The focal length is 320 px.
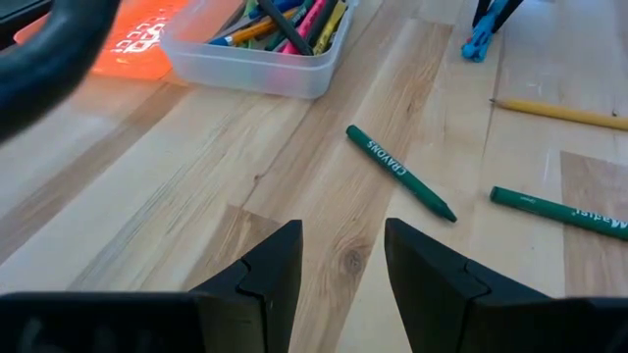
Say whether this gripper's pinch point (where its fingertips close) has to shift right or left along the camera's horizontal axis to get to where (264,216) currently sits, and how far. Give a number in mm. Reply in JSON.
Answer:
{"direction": "left", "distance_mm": 39}

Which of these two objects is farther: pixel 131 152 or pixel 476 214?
pixel 131 152

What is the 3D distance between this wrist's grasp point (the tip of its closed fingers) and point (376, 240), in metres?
0.061

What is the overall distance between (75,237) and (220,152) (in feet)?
0.306

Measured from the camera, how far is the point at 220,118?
0.233m

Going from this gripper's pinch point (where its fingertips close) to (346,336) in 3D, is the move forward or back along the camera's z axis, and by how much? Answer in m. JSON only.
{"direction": "forward", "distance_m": 0.027}

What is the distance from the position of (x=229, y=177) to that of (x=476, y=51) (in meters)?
0.227

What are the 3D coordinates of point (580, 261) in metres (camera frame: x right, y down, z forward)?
(0.129, 0.040, 0.154)

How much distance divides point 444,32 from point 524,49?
6.9 centimetres

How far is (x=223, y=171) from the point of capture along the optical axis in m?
0.200

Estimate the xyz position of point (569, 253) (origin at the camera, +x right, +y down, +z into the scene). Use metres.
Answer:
(0.126, 0.037, 0.156)

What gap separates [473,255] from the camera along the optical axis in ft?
0.519

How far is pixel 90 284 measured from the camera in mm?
156

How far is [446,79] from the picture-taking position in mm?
252

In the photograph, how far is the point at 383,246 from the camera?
0.163 meters

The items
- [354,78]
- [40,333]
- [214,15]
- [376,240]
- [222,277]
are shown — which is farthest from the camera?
[214,15]

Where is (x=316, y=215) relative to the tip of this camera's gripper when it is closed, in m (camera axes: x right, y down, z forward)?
(-0.010, 0.001, 0.067)

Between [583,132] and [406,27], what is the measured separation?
17.8cm

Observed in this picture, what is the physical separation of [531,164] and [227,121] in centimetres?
20.3

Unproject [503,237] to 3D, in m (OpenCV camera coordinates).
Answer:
(0.097, 0.030, 0.163)

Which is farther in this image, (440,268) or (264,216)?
(264,216)

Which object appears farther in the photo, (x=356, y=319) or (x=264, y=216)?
(x=264, y=216)

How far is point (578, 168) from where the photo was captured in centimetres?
19.0

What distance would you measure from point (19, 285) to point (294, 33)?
237 millimetres

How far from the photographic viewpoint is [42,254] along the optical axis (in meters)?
0.167

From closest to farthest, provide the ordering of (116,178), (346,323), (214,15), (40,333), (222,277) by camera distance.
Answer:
1. (40,333)
2. (222,277)
3. (346,323)
4. (116,178)
5. (214,15)

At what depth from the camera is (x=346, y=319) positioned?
141 mm
